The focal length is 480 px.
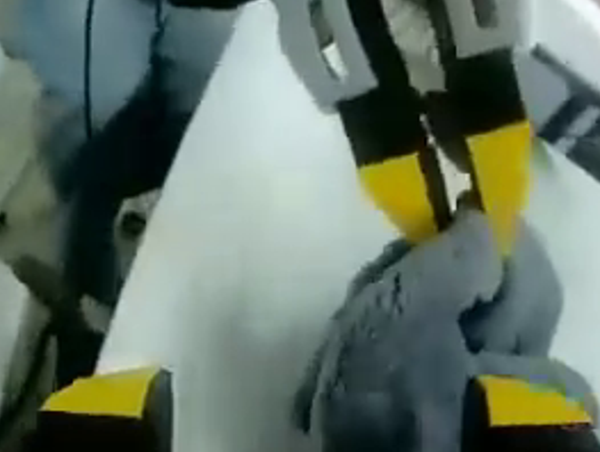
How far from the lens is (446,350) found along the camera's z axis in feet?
0.409

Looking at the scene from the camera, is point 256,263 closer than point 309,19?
No

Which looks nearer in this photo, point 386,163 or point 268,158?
point 386,163

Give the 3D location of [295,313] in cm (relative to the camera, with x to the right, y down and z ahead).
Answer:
(-0.2, 4.0, 21.5)

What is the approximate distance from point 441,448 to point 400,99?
106 mm

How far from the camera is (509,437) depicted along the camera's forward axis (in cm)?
8.0

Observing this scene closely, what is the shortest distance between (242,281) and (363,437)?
0.357ft

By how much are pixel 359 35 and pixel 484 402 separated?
0.370 ft

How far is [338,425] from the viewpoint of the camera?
0.114 m

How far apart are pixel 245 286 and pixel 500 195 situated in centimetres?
11.5

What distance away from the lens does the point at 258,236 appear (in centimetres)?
23.2

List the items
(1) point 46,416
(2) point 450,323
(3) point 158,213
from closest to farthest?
1. (1) point 46,416
2. (2) point 450,323
3. (3) point 158,213

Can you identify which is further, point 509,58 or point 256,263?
point 256,263

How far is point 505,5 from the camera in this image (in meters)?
0.123

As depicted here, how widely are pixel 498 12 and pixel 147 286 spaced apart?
0.159 m

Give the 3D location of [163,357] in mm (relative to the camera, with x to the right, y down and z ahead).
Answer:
(-50, 49, 170)

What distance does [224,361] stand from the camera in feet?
0.599

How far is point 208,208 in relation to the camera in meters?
0.226

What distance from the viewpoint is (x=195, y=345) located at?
0.180 meters

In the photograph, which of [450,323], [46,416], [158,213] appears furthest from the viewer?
[158,213]

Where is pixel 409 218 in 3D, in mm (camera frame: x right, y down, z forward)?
(36, -2, 158)

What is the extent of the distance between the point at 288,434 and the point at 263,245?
0.299 ft

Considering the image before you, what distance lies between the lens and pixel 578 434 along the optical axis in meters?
0.076
